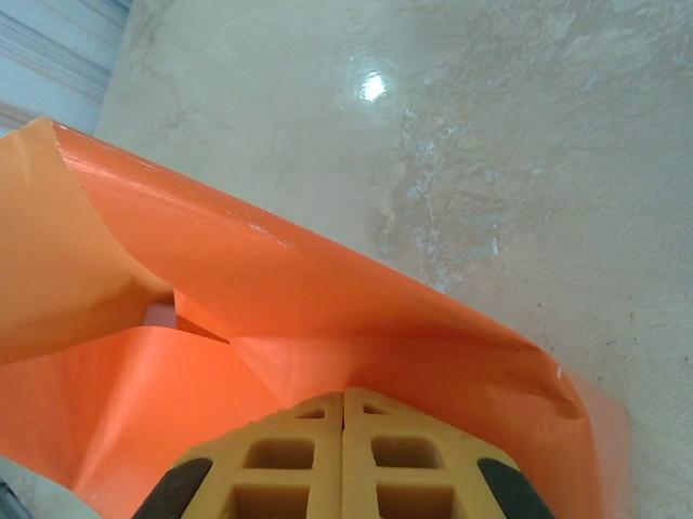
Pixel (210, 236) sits 7 cm from the camera.
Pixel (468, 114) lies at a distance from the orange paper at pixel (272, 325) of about 22 cm.
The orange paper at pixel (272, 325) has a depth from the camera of 9 cm.
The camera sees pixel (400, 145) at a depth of 29 cm.
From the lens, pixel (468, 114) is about 26 cm away.
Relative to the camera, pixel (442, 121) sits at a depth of 27 cm.
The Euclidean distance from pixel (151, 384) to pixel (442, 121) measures 23 cm.
